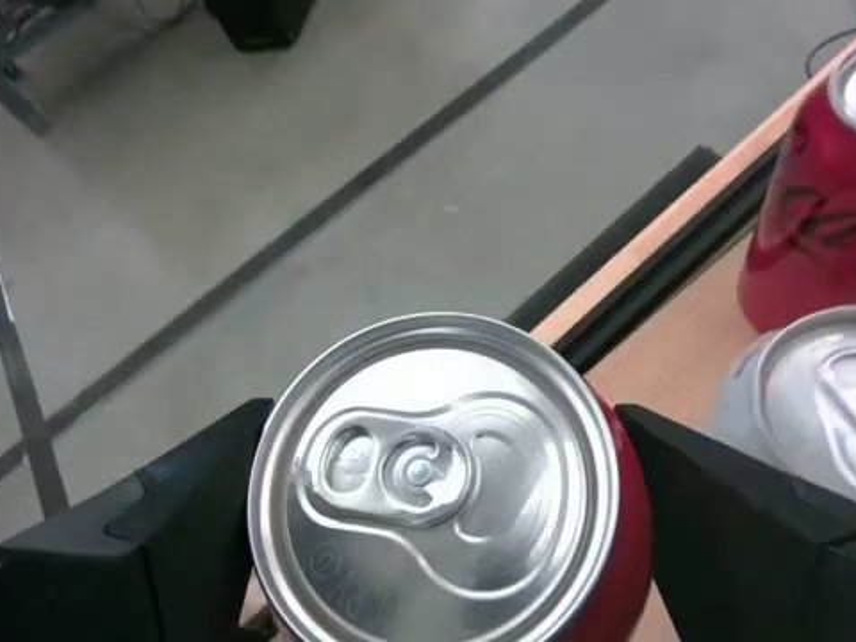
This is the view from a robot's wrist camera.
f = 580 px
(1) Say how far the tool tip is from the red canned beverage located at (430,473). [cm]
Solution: 2.8 cm.
